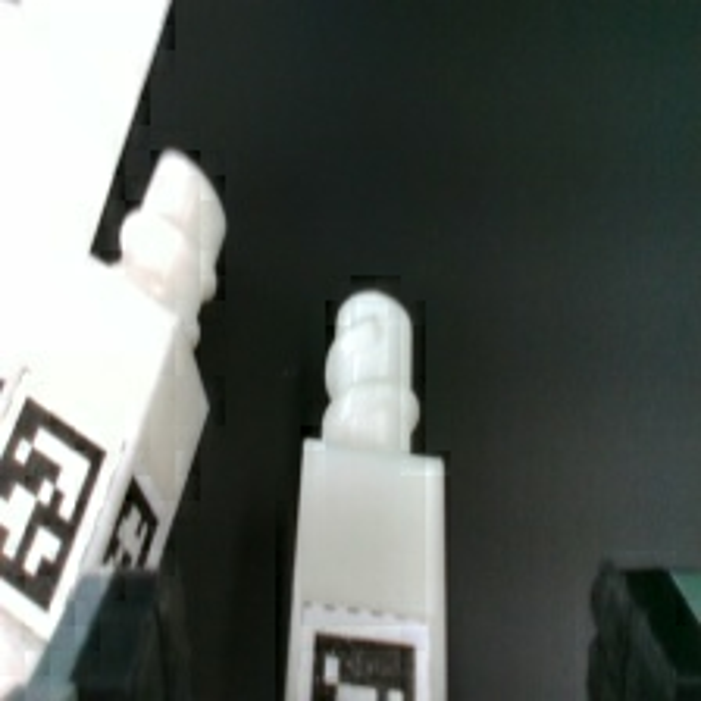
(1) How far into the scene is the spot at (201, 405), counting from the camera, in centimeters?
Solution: 13.1 centimeters
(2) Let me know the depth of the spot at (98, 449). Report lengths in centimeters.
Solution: 10.2 centimeters
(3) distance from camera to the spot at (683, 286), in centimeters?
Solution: 15.8 centimeters
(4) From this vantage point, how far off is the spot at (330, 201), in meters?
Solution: 0.158 meters
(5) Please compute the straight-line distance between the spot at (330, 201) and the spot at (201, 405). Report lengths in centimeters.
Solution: 5.5 centimeters
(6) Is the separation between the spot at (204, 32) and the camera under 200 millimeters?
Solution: Yes
